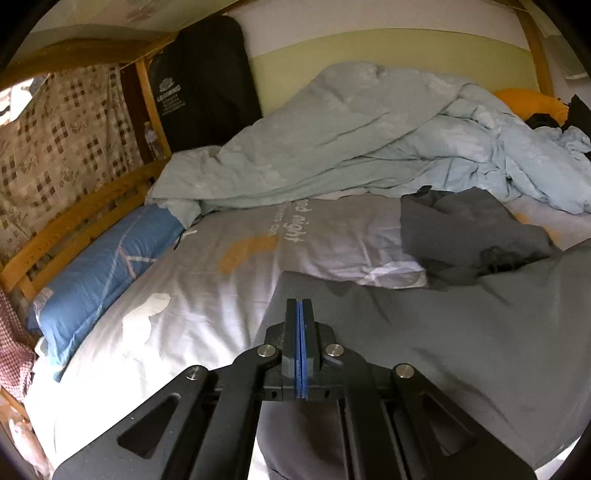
How far into the scene is the spot at pixel column 117, row 199, counting from the camera? Report lengths in centimeters. A rough figure will do. Answer in a sentence.

In camera coordinates, the spot at pixel column 117, row 199 has a depth of 71 centimetres.

Find the real distance, not the image one, between the spot at pixel column 117, row 199 and the spot at pixel column 232, row 95. Report lengths in centimeters. A rough figure will do. Answer in a sentence.

Going straight from the spot at pixel column 117, row 199 to the spot at pixel column 232, row 95 covers 64 centimetres.

Please determine how far apart the spot at pixel column 273, row 106 and the spot at pixel column 413, row 168 are. Report lengths in centimeters. A rough figure will do. Answer in a sentence.

From the spot at pixel column 273, row 106 to the spot at pixel column 413, row 168 it is 65 centimetres.

